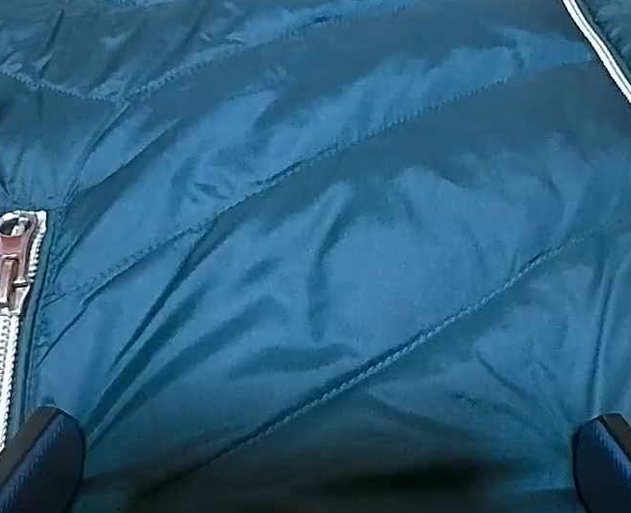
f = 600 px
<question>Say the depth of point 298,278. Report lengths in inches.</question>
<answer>4.3</answer>
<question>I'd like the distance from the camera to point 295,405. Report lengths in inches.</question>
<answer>3.7</answer>
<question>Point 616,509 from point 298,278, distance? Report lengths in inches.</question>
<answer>2.7</answer>
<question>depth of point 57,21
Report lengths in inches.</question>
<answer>6.4</answer>
